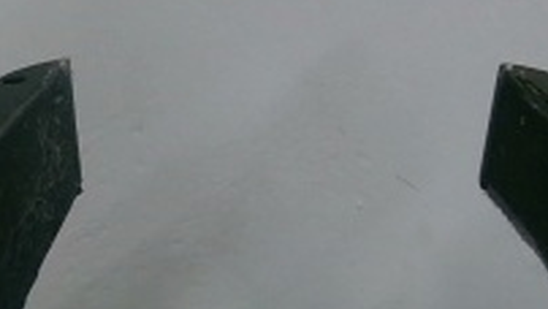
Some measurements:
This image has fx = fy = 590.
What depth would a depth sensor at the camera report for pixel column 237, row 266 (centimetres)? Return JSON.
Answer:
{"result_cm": 15.0}
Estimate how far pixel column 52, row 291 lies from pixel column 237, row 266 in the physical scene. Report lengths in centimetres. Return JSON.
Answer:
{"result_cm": 4.5}
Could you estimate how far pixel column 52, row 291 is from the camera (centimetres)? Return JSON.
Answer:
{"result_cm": 14.3}
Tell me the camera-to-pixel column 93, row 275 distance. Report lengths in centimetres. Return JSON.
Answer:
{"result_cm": 14.5}
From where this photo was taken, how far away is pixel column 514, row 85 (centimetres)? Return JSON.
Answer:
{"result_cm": 9.9}
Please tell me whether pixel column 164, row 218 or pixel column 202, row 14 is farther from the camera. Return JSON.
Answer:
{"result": "pixel column 202, row 14"}
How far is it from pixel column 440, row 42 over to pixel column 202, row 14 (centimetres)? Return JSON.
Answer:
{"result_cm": 7.3}
